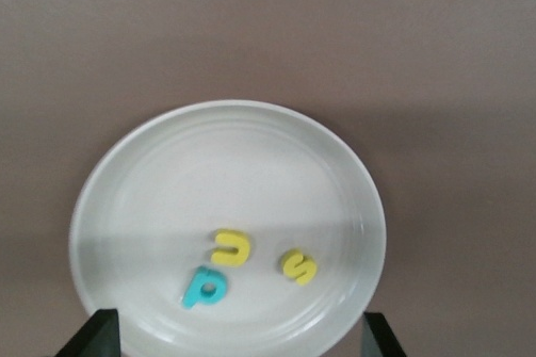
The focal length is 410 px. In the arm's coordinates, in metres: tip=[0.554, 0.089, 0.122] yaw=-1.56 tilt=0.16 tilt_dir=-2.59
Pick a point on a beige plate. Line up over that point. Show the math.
Beige plate: pixel (227, 159)
Going straight down, the gripper lands at: (238, 216)
Error right in the image ≈ -0.006 m
Error up in the image ≈ 0.040 m
Image right, in the arm's axes = (cos(yaw), sin(yaw)) = (cos(-1.56), sin(-1.56)) = (0.011, -1.000)
Image up, in the arm's axes = (-sin(yaw), cos(yaw)) = (1.000, 0.011)
Move = error right * image right + error up * image up = -0.006 * (0.011, -1.000) + 0.040 * (1.000, 0.011) = (0.040, 0.006) m
New position = tip + move = (0.554, 0.089) + (0.040, 0.006) = (0.594, 0.095) m
Distance to move = sqrt(0.040^2 + 0.006^2) = 0.040 m
Lined up before the move (within 0.02 m)? 0.040 >= 0.02, so no
